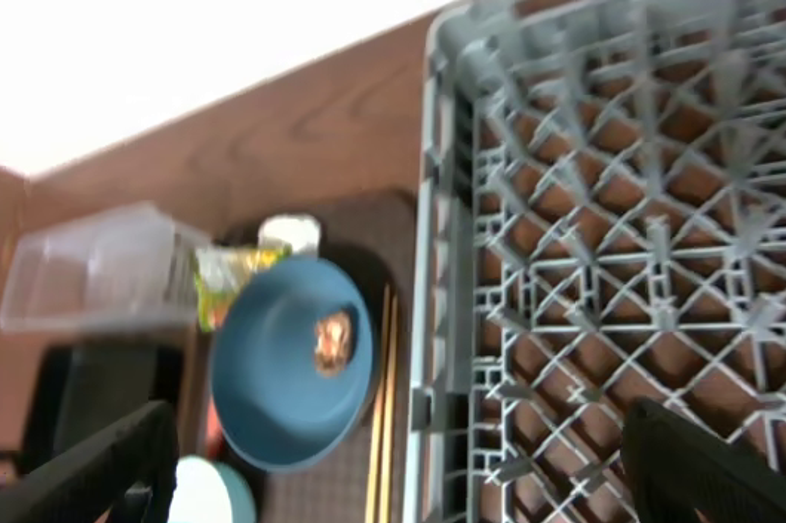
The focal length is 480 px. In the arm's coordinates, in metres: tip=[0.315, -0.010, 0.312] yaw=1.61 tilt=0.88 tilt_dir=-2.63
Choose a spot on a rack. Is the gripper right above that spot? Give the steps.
Rack: at (647, 222)
Spot straight below the gripper: (611, 431)
Gap right in the image ~ 0.045 m
Gap up in the image ~ 0.155 m
Image right, in the arm's axes = (cos(yaw), sin(yaw)) = (cos(1.61), sin(1.61)) = (-0.039, 0.999)
Image up, in the arm's axes = (-sin(yaw), cos(yaw)) = (-0.999, -0.039)
Move = gap right * image right + gap up * image up = 0.045 * (-0.039, 0.999) + 0.155 * (-0.999, -0.039) = (-0.157, 0.039) m
Target = tip + move = (0.315, -0.010) + (-0.157, 0.039) = (0.158, 0.029) m
Length of the move = sqrt((-0.157)**2 + 0.039**2) = 0.162 m
Lined up (within 0.02 m)? 0.162 >= 0.02, so no
